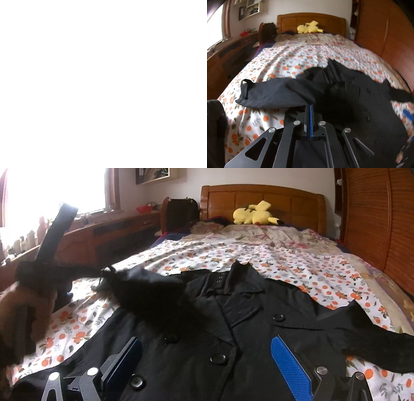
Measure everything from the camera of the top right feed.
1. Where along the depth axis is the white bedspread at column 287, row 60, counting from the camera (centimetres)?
49.5 centimetres
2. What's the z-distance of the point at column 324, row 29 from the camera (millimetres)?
1364 millimetres
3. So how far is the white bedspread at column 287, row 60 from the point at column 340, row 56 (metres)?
0.422 metres
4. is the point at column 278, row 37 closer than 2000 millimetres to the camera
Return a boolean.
true
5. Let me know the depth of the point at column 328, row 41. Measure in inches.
42.0 inches
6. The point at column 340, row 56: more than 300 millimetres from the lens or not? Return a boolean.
true
